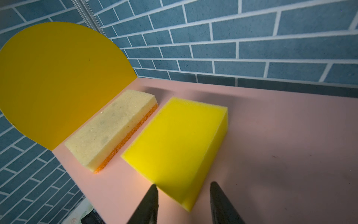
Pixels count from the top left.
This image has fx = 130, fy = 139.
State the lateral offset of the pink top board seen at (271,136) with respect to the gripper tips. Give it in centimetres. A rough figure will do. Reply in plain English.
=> Relative to the jaws, the side-to-side position of the pink top board seen at (271,136) is 9 cm to the right.
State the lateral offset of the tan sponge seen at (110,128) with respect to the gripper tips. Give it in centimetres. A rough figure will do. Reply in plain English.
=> Relative to the jaws, the side-to-side position of the tan sponge seen at (110,128) is 9 cm to the left.
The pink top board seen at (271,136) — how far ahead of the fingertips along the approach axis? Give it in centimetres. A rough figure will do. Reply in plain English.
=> The pink top board seen at (271,136) lies ahead of the gripper tips, along the gripper axis, by 4 cm.
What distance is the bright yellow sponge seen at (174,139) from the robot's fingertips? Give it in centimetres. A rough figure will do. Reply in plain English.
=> The separation between the fingertips and the bright yellow sponge seen at (174,139) measures 4 cm.
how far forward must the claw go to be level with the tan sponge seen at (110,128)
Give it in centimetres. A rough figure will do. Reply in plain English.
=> The axial distance from the jaws to the tan sponge seen at (110,128) is 8 cm.
